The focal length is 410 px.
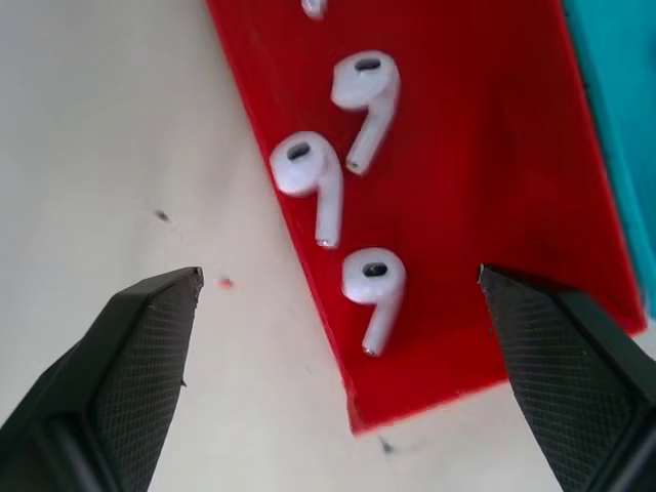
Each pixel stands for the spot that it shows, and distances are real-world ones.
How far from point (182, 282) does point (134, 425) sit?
33 millimetres

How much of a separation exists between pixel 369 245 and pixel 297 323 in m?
0.037

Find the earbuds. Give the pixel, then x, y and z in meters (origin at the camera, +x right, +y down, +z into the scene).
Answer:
(371, 292), at (0.015, 0.015, 0.123)

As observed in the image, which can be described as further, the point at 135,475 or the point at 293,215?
the point at 293,215

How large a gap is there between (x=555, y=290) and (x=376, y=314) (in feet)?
0.190

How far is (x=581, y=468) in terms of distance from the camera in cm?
6.6

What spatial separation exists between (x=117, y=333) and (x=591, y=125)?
11.8 centimetres

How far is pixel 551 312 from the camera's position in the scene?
0.238 feet

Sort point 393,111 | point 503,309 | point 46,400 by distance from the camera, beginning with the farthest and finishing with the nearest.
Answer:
point 393,111 → point 503,309 → point 46,400

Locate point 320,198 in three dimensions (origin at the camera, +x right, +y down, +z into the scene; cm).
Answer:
(-0.1, -1.5, 12.9)

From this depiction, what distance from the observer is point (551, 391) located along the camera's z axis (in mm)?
73

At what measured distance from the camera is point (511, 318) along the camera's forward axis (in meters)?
0.088

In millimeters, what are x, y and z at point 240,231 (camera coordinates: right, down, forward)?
(-29, -5, 146)

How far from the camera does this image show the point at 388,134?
139 mm

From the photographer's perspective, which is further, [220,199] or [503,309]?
[220,199]

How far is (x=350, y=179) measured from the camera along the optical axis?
0.455ft

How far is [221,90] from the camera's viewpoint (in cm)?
14.4

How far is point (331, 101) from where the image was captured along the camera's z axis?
0.139m
